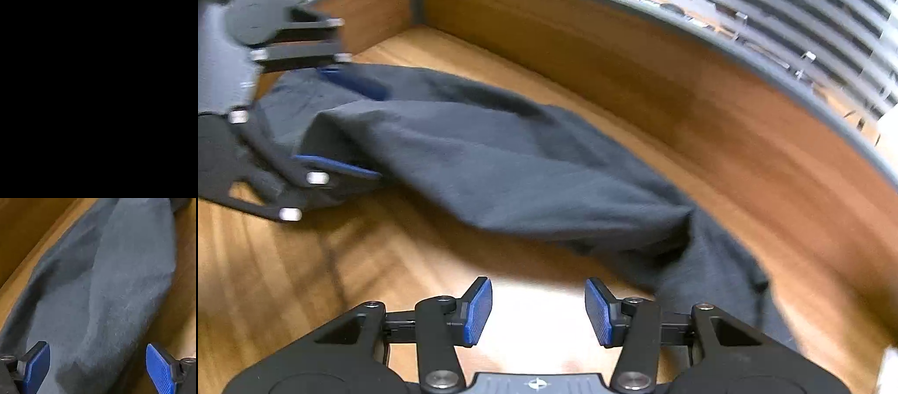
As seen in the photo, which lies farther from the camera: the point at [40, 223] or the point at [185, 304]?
point at [40, 223]
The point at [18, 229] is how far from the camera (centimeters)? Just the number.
34.5
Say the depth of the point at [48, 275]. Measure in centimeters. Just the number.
28.0
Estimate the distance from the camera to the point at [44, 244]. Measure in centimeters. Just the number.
35.9
